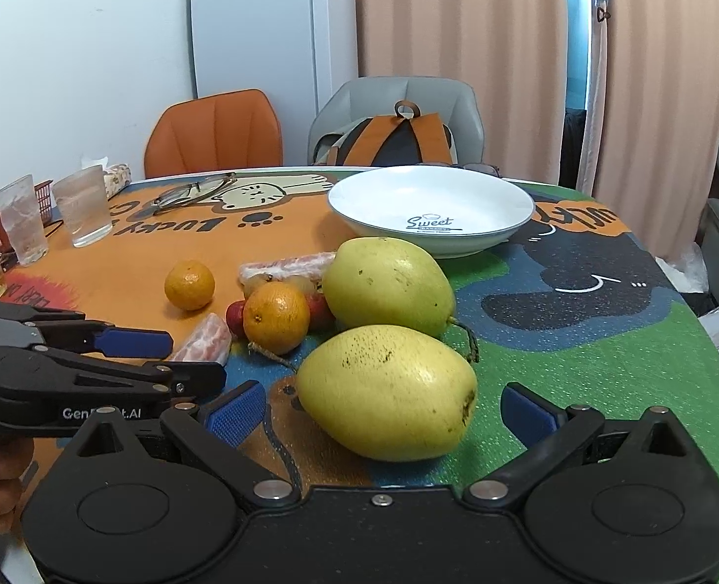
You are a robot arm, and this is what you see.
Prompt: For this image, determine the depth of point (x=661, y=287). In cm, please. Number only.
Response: 25.1

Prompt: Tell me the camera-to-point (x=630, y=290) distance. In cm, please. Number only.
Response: 25.1

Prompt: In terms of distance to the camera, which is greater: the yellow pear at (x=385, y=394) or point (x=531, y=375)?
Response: point (x=531, y=375)

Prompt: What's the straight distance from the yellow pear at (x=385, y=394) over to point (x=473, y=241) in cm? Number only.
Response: 17.3

